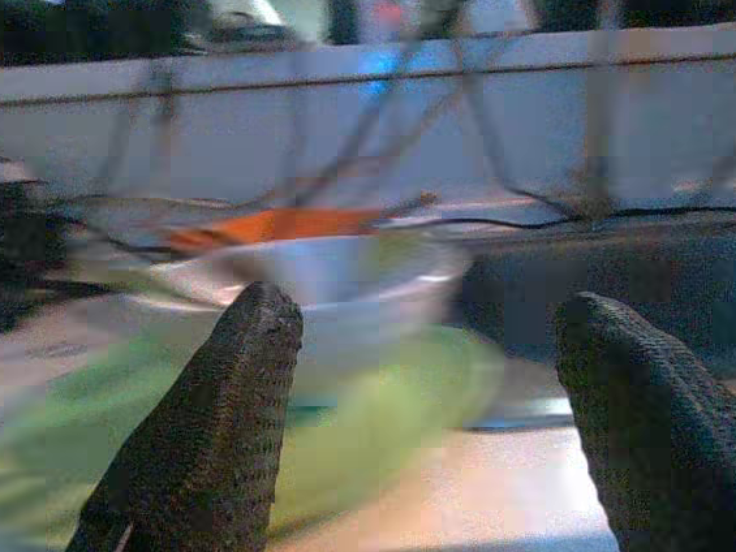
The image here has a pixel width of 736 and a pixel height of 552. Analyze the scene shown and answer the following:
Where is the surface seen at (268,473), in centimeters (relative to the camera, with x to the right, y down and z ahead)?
(-1.5, 3.1, 8.2)

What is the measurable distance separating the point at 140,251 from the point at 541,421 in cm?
52.2

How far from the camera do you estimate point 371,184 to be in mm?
653

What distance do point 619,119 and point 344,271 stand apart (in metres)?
0.486

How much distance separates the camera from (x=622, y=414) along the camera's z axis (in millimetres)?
76

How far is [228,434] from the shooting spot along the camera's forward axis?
67 millimetres

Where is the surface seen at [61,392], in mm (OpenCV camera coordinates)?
(-162, 62, 281)

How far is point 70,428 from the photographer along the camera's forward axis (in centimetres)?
24.8

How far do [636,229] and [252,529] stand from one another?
64.4cm

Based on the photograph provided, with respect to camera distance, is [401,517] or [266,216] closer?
[401,517]

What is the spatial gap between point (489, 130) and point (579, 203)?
14.2 cm

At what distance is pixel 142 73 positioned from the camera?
606 mm

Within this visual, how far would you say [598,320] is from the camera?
0.286 feet

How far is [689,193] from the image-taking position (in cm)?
66.4

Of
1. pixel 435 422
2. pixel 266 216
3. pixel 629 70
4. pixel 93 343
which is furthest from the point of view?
pixel 629 70

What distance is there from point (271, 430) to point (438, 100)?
59.9 cm

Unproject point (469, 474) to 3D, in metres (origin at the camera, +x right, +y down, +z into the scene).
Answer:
(0.041, 0.079, 0.207)

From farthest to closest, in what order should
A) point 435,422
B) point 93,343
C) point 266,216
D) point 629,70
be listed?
point 629,70 > point 266,216 > point 93,343 > point 435,422

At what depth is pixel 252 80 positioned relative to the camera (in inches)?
23.93

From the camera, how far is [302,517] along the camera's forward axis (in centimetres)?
18.4

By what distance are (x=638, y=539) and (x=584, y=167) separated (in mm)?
628

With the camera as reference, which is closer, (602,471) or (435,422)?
(602,471)
